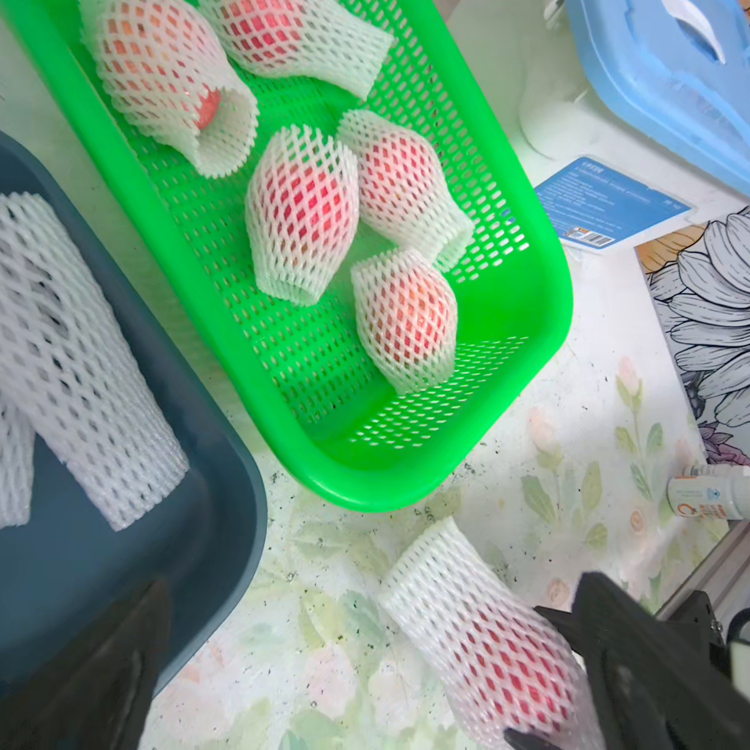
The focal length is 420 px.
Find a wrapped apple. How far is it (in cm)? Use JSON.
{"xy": [484, 642], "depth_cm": 21.3}
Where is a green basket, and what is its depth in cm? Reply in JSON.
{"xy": [537, 363], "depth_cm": 28.0}
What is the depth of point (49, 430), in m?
0.177
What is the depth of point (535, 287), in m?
0.317
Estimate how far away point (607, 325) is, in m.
0.514
